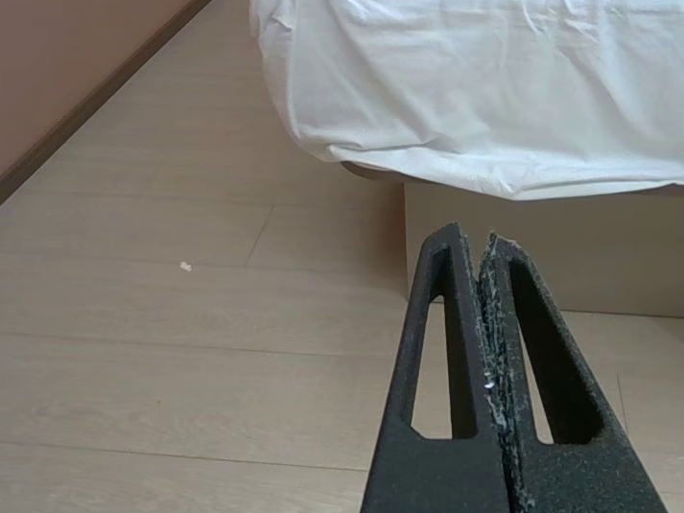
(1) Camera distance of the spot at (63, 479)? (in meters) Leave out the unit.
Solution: 0.85
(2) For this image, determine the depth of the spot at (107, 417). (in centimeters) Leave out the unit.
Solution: 92
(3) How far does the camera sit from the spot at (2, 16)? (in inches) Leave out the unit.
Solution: 53
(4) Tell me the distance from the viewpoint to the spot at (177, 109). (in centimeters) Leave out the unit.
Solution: 163
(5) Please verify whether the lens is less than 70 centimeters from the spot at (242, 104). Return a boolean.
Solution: False
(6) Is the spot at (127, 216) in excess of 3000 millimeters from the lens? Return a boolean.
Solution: False
